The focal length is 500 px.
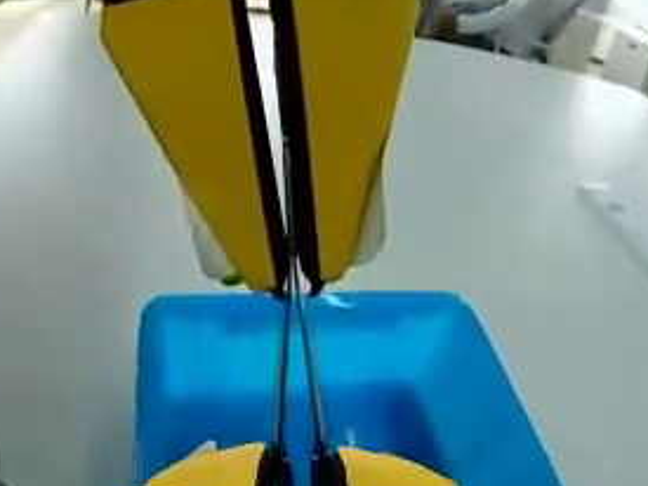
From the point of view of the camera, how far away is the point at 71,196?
280mm

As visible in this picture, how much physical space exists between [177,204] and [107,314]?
3.86 inches

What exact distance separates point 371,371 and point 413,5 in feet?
0.53

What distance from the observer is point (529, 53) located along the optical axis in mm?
2011

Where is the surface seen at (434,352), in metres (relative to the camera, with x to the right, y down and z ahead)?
(0.045, 0.045, 0.196)

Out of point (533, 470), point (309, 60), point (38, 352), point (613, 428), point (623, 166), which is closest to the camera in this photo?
point (309, 60)

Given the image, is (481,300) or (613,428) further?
(481,300)

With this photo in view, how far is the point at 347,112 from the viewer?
70 mm

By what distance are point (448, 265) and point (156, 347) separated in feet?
0.64

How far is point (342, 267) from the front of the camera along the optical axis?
7.3cm

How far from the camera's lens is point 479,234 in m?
0.33

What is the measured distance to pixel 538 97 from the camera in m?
0.65

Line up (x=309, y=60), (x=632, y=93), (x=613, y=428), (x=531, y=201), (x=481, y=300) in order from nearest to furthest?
(x=309, y=60) → (x=613, y=428) → (x=481, y=300) → (x=531, y=201) → (x=632, y=93)

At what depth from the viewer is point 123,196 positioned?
0.954 ft

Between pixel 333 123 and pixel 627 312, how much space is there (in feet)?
1.01

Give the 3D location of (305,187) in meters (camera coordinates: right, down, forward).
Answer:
(-0.003, -0.008, 0.072)

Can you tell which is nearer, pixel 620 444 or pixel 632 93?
pixel 620 444

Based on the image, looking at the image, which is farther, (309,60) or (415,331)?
(415,331)

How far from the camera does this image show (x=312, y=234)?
0.07m

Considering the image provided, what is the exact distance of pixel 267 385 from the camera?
19.1 centimetres

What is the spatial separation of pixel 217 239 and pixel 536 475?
0.13 m

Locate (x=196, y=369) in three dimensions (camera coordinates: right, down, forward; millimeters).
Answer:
(-47, 47, 176)

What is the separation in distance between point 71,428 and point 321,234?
0.508 feet
